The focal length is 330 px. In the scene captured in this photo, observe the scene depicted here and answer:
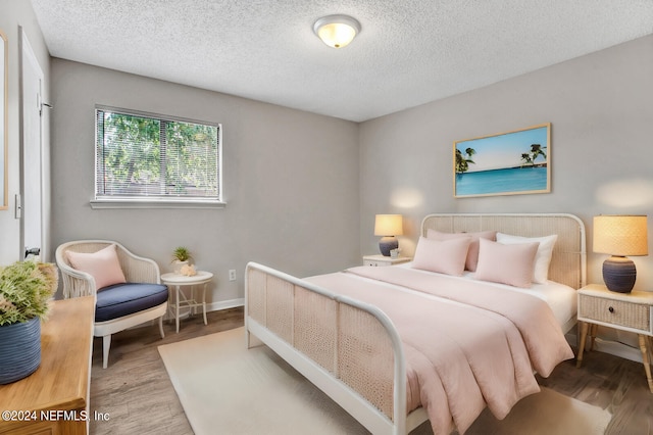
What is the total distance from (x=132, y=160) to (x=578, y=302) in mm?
4106

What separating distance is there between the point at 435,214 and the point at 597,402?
88.9 inches

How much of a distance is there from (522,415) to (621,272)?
1.33 meters

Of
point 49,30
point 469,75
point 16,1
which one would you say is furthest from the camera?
point 469,75

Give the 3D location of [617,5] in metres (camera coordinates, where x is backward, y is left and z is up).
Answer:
(-2.15, -1.92, 1.39)

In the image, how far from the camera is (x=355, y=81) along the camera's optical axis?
3.39 metres

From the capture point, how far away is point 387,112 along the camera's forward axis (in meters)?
4.47

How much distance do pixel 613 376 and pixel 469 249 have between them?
135cm

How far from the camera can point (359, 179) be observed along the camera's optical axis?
5031mm

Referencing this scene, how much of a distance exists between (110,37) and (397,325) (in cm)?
296

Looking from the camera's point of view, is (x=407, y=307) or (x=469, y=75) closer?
(x=407, y=307)

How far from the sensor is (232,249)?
3824mm

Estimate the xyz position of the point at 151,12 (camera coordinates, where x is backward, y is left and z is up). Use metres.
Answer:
(-2.23, 1.20, 1.40)

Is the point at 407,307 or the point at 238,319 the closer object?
the point at 407,307

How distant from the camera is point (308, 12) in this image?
2.22 meters

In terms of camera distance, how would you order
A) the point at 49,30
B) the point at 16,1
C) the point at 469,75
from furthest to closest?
1. the point at 469,75
2. the point at 49,30
3. the point at 16,1

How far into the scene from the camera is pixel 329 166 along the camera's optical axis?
4.69 meters

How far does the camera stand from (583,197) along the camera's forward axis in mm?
2838

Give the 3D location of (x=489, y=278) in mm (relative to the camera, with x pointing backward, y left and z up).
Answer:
(-2701, -1346, -502)

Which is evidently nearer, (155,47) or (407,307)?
(407,307)

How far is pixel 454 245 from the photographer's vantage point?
10.0 ft

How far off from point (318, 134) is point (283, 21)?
228 cm

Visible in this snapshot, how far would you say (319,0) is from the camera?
2.10 metres
